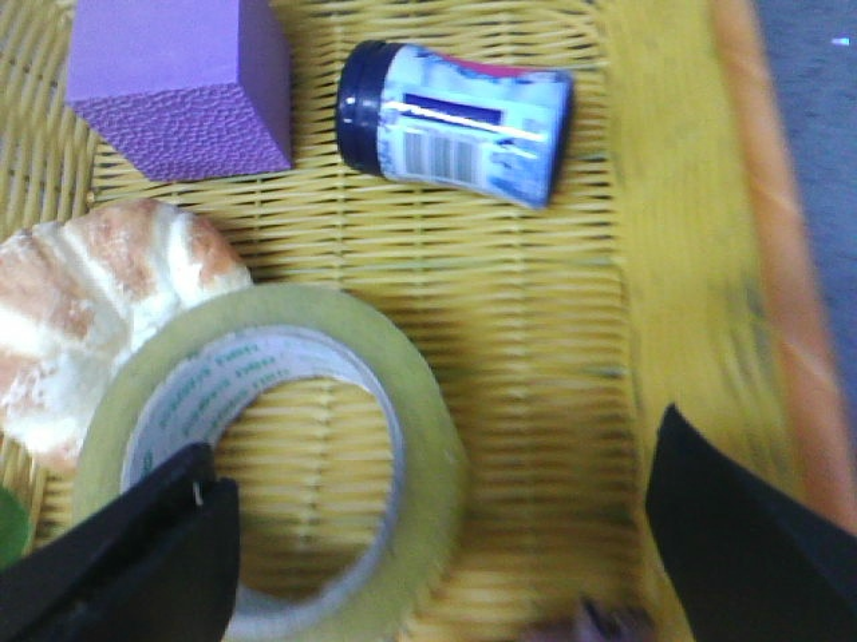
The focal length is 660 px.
Suppose a grasp at the current spot misses the tape. Seen from the camera, which side of the empty grasp is the tape on, right or left?
A) left B) right
Answer: A)
If the gripper swept sideways toward the tape, which of its sides, left or right, would the gripper reach last, as seen from the camera?
A) right B) left
Answer: B)
After a horizontal flip of the image, would the small dark bottle near (455, 121) sit on the right side of the purple block near (181, 87)?
A) yes B) no
Answer: B)
To grab the purple block near (181, 87), should the gripper head right or left in the camera's view?
A) left B) right
Answer: A)
